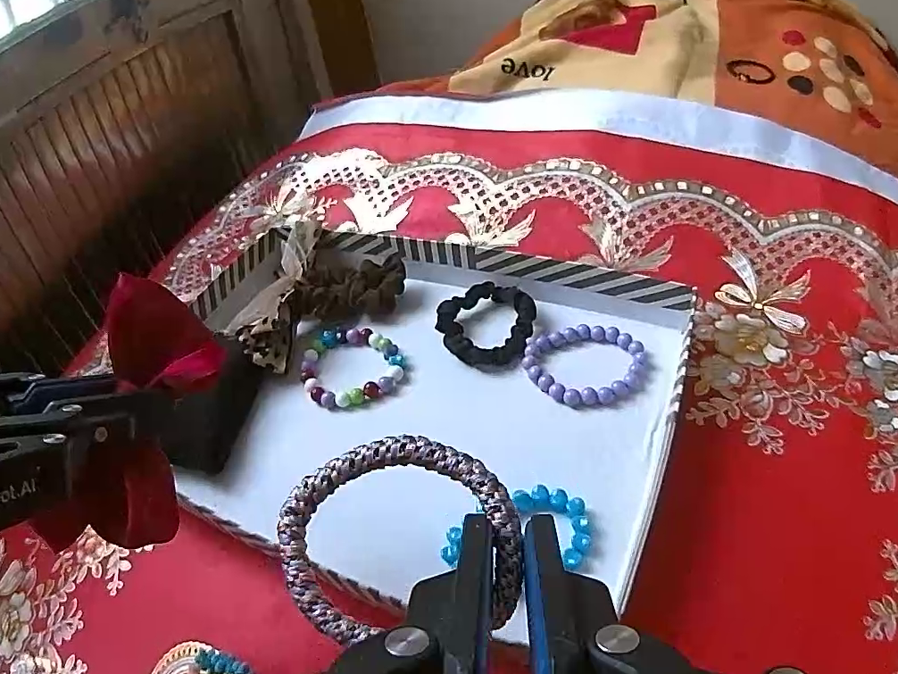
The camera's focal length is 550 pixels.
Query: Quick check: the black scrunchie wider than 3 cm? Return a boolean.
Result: True
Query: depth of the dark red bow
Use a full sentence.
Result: The range from the camera to the dark red bow is 18 cm.
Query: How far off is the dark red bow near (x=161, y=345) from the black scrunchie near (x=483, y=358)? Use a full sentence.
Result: The distance separating the black scrunchie near (x=483, y=358) and the dark red bow near (x=161, y=345) is roughly 18 cm.
